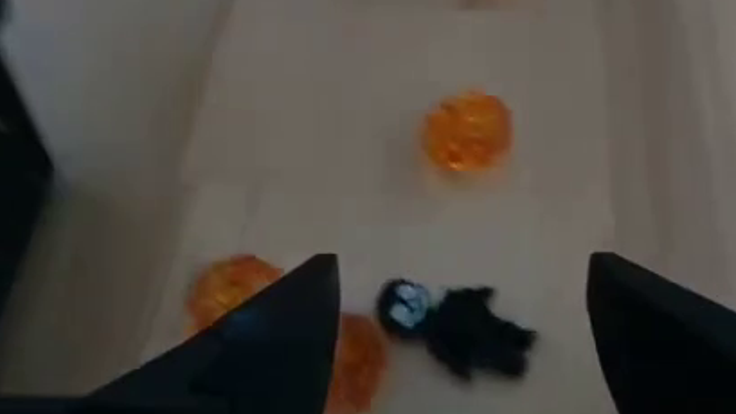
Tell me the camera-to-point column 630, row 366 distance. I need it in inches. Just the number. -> 3.5
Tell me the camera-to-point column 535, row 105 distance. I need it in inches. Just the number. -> 6.3
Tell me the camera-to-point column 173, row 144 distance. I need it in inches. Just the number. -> 6.3
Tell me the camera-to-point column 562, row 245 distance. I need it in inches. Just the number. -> 5.6
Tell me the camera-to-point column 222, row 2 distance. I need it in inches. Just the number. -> 7.2
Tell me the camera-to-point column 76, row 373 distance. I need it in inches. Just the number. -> 5.4
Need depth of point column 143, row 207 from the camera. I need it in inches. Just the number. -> 6.0
